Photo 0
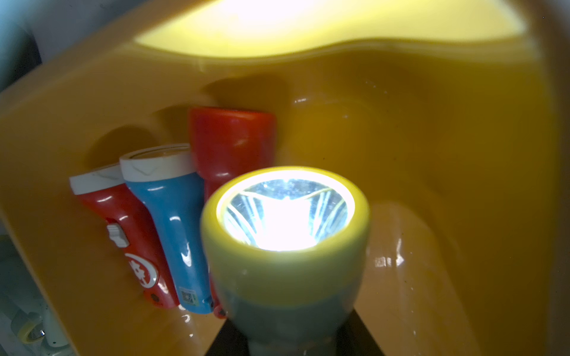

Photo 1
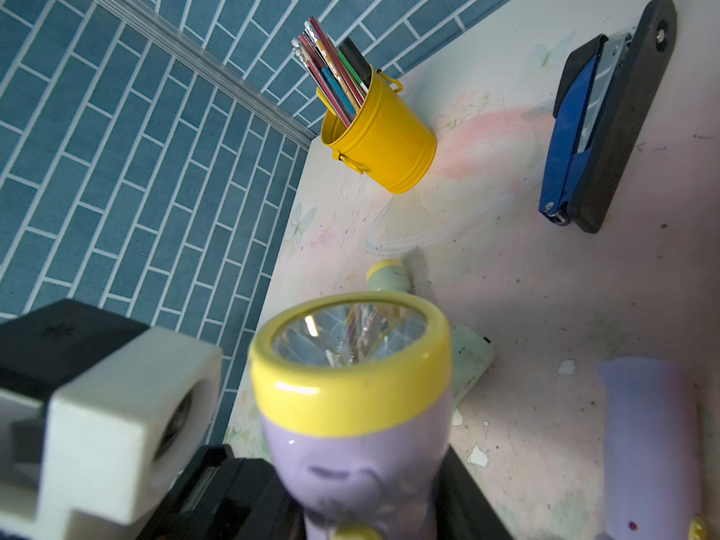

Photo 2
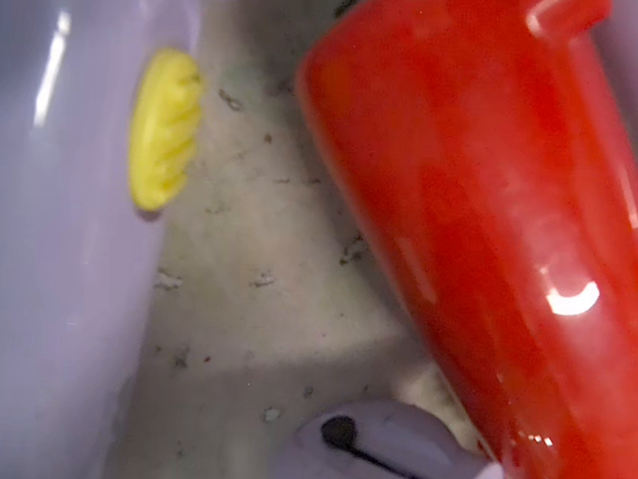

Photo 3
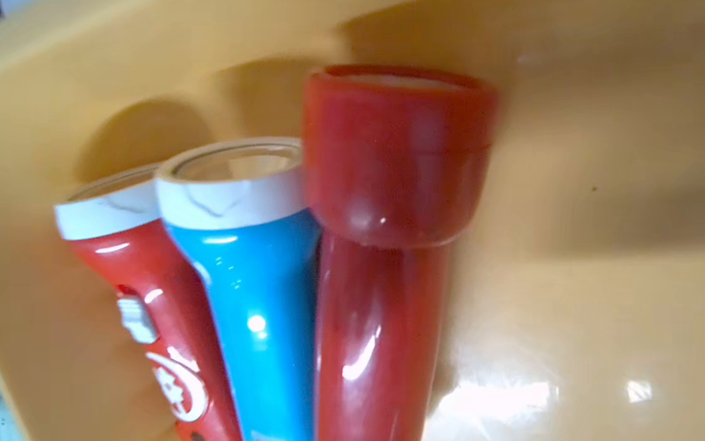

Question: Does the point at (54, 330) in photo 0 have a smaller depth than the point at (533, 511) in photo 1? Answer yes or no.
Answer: No.

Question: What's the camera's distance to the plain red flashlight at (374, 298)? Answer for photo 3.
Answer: Approximately 4.2 in.

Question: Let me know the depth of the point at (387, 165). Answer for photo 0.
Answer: Approximately 4.4 in.

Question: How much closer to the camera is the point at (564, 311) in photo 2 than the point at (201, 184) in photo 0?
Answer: 2.5 in.

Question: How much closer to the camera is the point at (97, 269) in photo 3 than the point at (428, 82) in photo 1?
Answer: 12.4 in.

